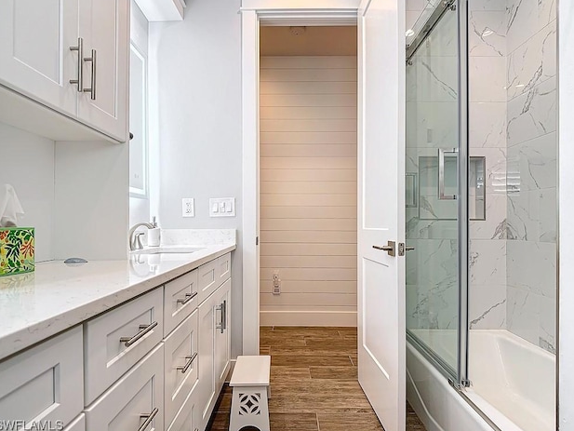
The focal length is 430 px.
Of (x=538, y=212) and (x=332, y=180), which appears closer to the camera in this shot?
(x=538, y=212)

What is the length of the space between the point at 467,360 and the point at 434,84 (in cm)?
125

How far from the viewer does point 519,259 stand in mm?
2359

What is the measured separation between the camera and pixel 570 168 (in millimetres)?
1062

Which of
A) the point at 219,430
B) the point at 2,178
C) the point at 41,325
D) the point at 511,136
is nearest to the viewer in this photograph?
the point at 41,325

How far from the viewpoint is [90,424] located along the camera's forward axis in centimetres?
79

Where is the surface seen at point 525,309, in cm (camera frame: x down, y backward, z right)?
(50, -228, 127)

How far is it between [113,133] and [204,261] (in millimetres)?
604

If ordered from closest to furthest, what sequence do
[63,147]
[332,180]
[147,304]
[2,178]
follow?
[147,304]
[2,178]
[63,147]
[332,180]

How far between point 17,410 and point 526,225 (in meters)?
2.39

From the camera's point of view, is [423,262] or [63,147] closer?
[63,147]

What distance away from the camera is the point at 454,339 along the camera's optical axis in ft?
6.00

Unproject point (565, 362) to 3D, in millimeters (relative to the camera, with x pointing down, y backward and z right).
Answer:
(368, -1072, 697)

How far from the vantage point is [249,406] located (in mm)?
2064

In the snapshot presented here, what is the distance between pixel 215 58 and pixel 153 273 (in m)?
2.01

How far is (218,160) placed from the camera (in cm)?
282

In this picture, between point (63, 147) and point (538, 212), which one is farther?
point (538, 212)

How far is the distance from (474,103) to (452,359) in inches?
58.4

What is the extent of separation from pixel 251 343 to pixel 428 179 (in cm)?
152

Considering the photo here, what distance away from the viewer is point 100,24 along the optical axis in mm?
1475

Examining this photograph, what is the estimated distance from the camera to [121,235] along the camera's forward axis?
5.47 feet

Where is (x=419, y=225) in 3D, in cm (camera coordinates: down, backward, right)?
(5, -216, 66)

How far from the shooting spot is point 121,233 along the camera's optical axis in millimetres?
1667
